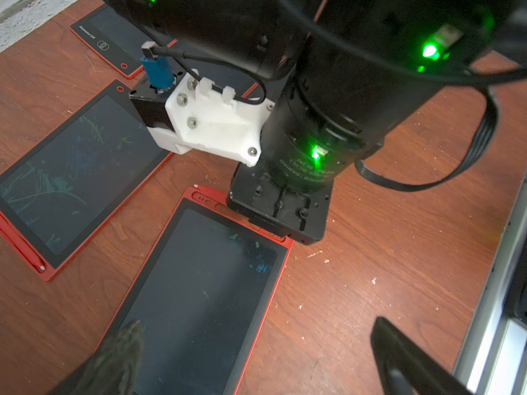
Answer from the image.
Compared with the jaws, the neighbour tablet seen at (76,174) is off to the left.
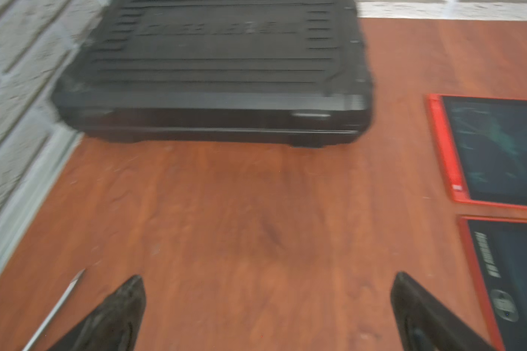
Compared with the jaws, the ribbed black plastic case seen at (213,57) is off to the left.
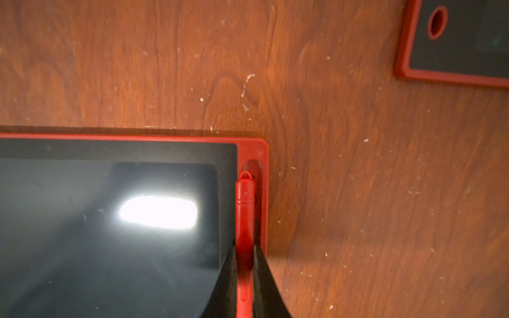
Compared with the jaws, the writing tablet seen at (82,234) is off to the left.
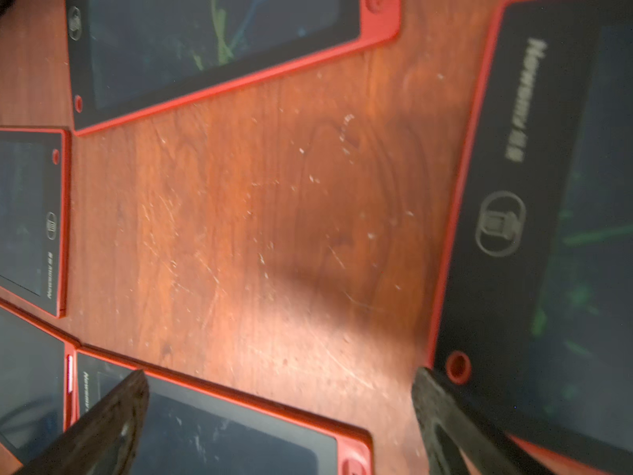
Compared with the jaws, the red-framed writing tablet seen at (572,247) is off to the right.
